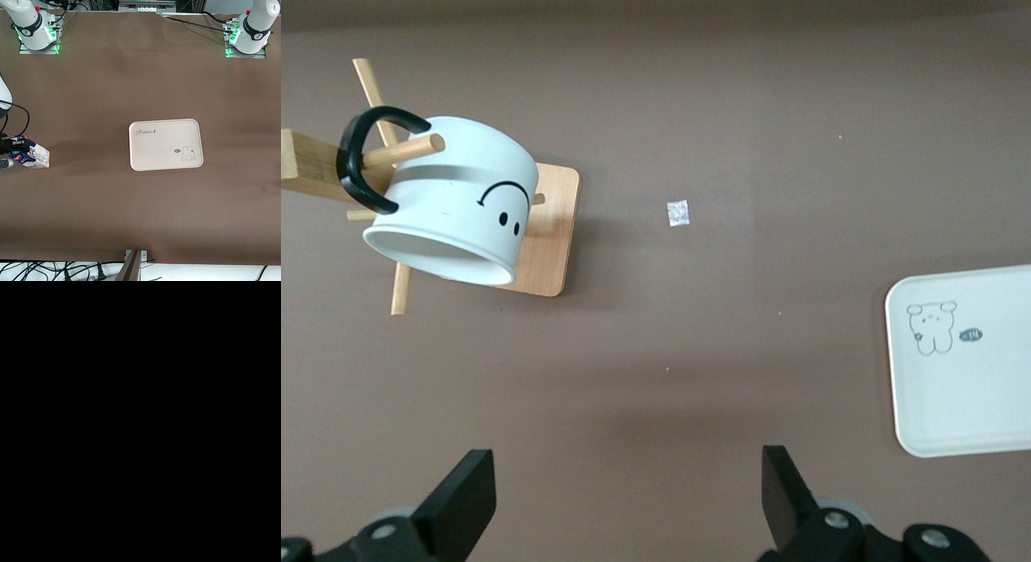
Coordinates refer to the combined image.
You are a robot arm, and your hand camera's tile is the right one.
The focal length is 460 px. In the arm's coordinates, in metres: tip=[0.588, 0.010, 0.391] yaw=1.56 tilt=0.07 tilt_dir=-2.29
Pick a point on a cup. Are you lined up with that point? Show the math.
Cup: pixel (452, 199)
Spot straight below the gripper: (668, 322)
Error right in the image ≈ -0.112 m
Error up in the image ≈ 0.109 m
Image right, in the arm's axes = (cos(yaw), sin(yaw)) = (cos(1.56), sin(1.56)) = (0.011, 1.000)
Image up, in the arm's axes = (-sin(yaw), cos(yaw)) = (-1.000, 0.011)
Move = error right × image right + error up × image up = -0.112 × (0.011, 1.000) + 0.109 × (-1.000, 0.011) = (-0.110, -0.111) m
Goal = tip + move = (0.588, 0.010) + (-0.110, -0.111) = (0.478, -0.101) m
Distance to move = √((-0.110)² + (-0.111)²) = 0.156 m
Lined up (within 0.02 m)? 0.156 ≥ 0.02, so no
